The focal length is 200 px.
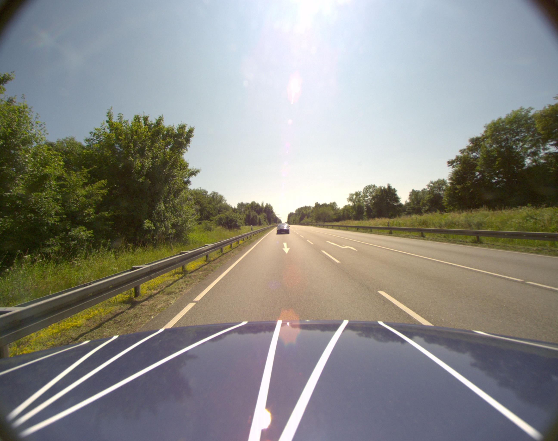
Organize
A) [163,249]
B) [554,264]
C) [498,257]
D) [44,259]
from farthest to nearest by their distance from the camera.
[163,249] > [498,257] > [554,264] > [44,259]

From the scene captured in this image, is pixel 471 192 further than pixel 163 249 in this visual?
Yes

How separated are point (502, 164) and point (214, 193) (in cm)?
7237

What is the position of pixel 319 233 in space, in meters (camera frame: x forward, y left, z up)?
(23.94, -4.85, -1.34)

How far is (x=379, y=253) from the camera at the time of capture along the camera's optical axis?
30.4ft

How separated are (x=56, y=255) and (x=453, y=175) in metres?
36.4

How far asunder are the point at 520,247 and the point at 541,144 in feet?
55.5

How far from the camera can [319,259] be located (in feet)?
27.9

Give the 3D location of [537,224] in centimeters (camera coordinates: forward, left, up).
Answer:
(1062, -1392, -12)

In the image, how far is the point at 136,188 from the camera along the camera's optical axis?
8.86 metres

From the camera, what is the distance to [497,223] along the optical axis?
42.1 ft

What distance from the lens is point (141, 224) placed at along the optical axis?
344 inches

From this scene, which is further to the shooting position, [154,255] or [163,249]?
[163,249]

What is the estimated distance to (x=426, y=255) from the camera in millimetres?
8608

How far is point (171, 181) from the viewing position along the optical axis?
1232 cm

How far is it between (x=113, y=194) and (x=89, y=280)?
581 cm

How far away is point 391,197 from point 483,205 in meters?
24.4

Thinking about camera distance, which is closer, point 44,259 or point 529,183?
point 44,259

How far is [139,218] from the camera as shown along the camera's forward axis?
8.67 m

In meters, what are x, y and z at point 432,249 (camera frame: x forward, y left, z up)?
(9.93, -7.71, -1.37)

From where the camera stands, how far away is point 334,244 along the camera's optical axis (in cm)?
1350

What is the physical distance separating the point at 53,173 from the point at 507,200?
110 feet

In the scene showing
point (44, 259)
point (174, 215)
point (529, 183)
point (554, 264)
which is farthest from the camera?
point (529, 183)
